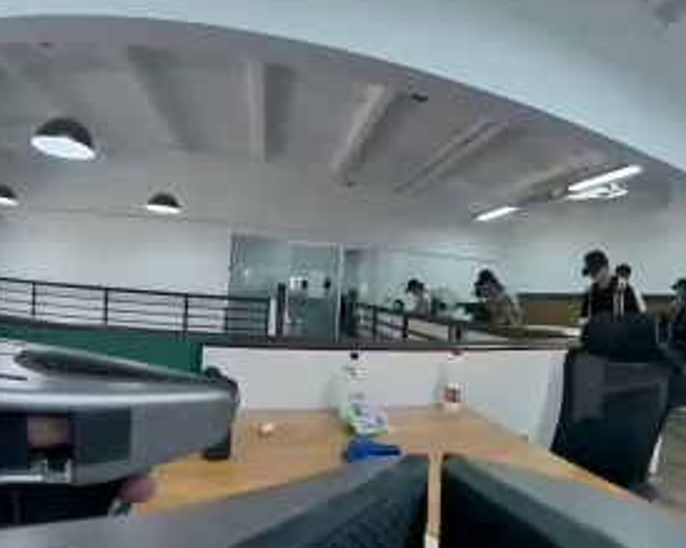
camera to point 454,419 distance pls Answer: about 3.9 ft
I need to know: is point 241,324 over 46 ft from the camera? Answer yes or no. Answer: no
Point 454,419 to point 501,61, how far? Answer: about 5.3 ft
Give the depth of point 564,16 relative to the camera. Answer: about 5.4 ft
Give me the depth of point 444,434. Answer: about 3.5 ft
